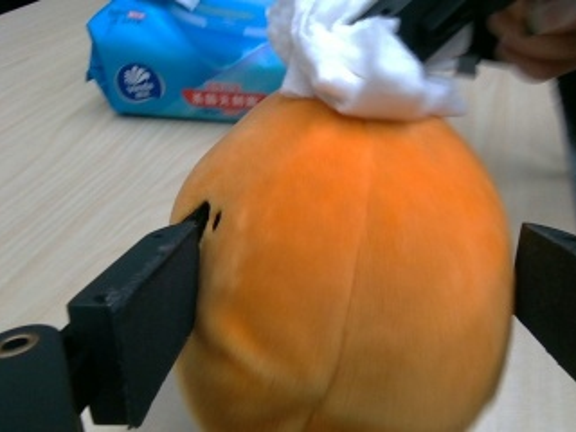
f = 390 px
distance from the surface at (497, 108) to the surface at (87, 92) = 34.7cm
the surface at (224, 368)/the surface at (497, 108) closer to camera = the surface at (224, 368)
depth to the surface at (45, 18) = 45.8cm
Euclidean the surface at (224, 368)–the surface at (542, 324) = 7.2cm
